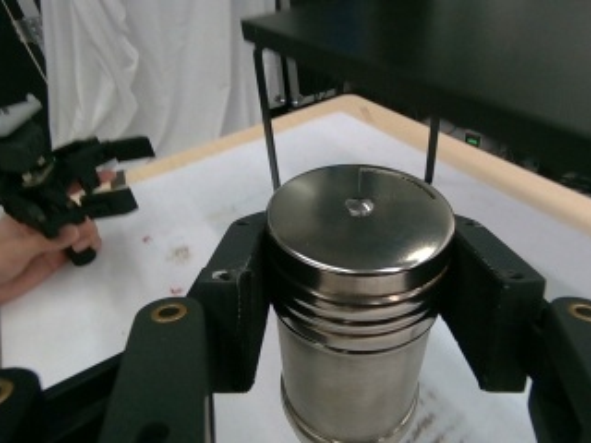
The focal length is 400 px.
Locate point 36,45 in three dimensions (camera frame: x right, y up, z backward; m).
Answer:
(-0.957, 0.653, -1.520)

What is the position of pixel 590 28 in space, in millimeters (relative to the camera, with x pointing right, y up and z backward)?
(153, 100, -199)

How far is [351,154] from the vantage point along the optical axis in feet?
1.815

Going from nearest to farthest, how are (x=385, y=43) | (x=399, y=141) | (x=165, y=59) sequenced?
(x=385, y=43) → (x=399, y=141) → (x=165, y=59)

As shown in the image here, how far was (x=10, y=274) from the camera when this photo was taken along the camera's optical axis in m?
0.372

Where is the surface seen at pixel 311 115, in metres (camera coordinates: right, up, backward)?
(0.028, 0.185, -0.697)

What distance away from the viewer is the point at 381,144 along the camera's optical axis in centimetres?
56.2

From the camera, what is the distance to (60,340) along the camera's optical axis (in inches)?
14.06

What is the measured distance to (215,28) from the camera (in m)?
1.659

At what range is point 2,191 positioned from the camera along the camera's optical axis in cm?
35.0

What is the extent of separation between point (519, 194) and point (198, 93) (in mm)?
1561

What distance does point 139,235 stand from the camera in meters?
0.462

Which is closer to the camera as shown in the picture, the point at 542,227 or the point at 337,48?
the point at 337,48

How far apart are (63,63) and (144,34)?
313 mm

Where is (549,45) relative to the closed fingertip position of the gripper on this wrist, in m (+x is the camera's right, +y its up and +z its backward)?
(0.107, 0.091, -0.073)

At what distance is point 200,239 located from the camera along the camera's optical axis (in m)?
0.443

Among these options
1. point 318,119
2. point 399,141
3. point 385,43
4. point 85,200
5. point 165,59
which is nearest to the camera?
point 385,43

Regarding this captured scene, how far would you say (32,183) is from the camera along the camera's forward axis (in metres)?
0.355

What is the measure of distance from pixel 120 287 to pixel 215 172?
20.8 cm

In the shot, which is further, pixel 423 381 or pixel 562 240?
pixel 562 240

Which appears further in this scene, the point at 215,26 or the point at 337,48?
the point at 215,26

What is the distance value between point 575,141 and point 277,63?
1.989 meters

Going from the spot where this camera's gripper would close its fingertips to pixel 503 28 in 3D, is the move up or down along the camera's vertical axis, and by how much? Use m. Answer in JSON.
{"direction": "up", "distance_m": 0.112}

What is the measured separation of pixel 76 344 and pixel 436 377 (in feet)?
0.974

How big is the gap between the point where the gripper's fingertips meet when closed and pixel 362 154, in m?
0.456

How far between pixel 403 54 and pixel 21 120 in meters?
0.320

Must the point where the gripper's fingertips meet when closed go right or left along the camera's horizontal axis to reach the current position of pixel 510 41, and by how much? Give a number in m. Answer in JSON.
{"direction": "right", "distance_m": 0.094}
